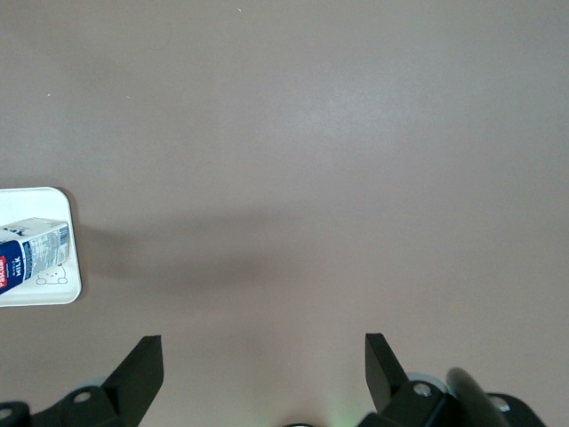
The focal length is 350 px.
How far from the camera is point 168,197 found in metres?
0.618

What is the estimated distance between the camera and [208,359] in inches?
26.36

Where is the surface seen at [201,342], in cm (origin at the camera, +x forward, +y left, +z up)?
(66.4, 16.5, -24.6)

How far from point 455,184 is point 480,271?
0.563 feet

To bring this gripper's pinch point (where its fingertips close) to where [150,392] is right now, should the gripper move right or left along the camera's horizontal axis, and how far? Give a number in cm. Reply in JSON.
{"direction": "left", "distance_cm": 4.4}

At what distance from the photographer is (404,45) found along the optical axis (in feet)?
1.865

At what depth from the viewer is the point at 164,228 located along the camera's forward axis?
627 millimetres

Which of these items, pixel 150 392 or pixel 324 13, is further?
pixel 324 13

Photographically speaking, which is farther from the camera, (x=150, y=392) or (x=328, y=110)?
(x=328, y=110)

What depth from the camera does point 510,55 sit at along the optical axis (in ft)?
1.865

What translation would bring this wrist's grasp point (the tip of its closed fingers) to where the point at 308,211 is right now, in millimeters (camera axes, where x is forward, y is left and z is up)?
(454, -49, 66)

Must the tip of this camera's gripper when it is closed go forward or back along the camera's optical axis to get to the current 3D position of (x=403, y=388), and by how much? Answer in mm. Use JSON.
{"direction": "back", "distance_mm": 52}

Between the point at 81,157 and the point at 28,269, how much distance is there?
0.207 metres

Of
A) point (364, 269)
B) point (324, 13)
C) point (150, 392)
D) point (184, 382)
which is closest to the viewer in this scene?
point (150, 392)

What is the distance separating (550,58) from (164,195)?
69.8 centimetres

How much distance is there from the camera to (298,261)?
633mm

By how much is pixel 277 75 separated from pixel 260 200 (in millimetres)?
216

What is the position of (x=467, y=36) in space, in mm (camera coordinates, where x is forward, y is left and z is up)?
(565, -299, 295)

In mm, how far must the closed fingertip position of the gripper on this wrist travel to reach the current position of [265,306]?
499

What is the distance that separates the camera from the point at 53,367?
0.678 meters

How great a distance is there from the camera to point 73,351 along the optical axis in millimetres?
671

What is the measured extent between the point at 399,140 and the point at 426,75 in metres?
0.115

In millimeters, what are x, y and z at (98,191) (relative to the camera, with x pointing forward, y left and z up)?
(617, 340, 42)

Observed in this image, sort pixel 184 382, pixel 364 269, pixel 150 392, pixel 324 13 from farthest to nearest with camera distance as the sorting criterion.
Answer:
pixel 184 382, pixel 364 269, pixel 324 13, pixel 150 392

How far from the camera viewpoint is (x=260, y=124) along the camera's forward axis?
594mm

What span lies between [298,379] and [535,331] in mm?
464
